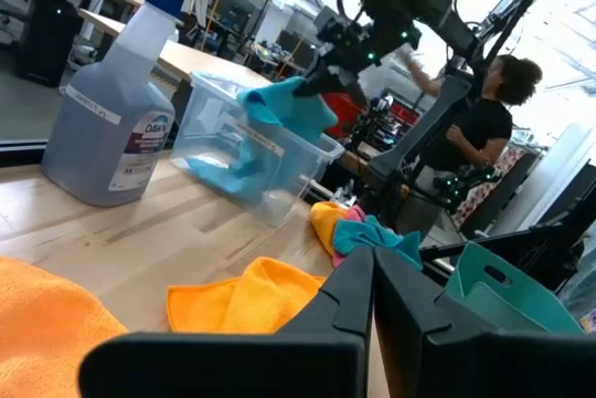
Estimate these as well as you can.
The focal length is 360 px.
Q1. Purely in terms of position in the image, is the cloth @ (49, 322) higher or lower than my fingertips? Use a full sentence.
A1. In the image, the cloth @ (49, 322) appears lower than the fingertips.

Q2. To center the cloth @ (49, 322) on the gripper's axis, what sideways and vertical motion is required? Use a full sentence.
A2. Aligning the claw with the cloth @ (49, 322) in the gripper's frame takes 209 mm to the left and 103 mm down.

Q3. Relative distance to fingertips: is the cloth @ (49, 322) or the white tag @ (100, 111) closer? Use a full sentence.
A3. Of the cloth @ (49, 322) and the white tag @ (100, 111), the fingers are closer to the cloth.

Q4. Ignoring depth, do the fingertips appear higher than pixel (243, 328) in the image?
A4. Yes.

